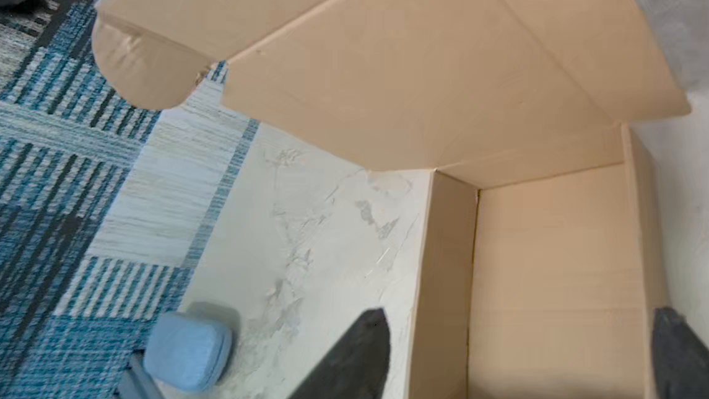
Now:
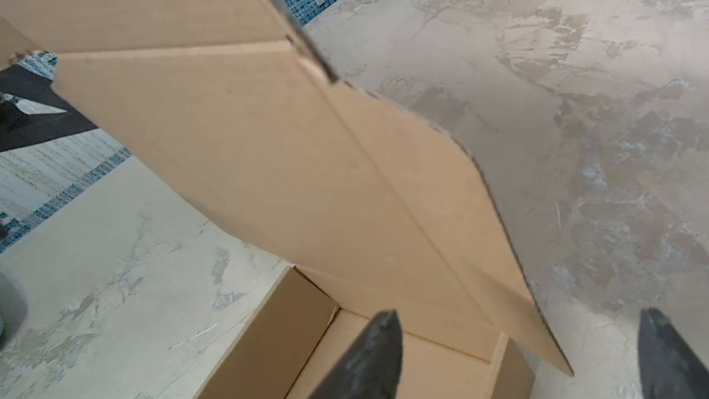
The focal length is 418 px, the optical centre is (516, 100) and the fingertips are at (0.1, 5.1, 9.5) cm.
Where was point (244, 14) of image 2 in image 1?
out of view
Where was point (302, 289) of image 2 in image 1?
[449, 184]
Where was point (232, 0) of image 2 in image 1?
out of view
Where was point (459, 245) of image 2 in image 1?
[593, 43]
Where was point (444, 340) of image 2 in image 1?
[574, 166]
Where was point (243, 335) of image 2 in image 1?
[428, 227]
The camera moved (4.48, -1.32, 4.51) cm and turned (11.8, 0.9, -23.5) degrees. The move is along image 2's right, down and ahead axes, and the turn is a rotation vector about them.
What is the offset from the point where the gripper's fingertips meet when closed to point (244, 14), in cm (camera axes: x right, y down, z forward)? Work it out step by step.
Same point in image 1: out of view, so can't triangulate
Depth ~ 8.5 cm
Right of the camera ~ -5.5 cm
Down from the camera ~ -1.6 cm
Offset = (right, down, depth) - fingertips = (-5.5, -1.6, 8.5) - (0.1, 5.1, 9.5) = (-5.6, -6.7, -1.0) cm
Between the fingers? no
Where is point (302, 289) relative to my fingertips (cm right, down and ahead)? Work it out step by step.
Same point in image 1: (449, 184)
Lens distortion: small
With the camera's turn undone = (449, 184) rotated by (-11.8, -0.9, 23.5) degrees = (391, 238)
Shift in x = 391 - 302 = 89 px
Pixels from centre = 391 - 516 = -125 px
Depth = (focal length * move right - pixels from centre * move ahead) / shift = (418 * 4.48 - (-125) * 4.51) / 89 = (1872.64 - (-563.75)) / 89 = 2436.39 / 89 = 27.4 cm
Right of the camera ~ -14.1 cm
Down from the camera ~ 11.5 cm
Offset = (right, down, depth) - fingertips = (-14.1, 11.5, 27.4) - (0.1, 5.1, 9.5) = (-14.2, 6.4, 17.9) cm
Between the fingers? no
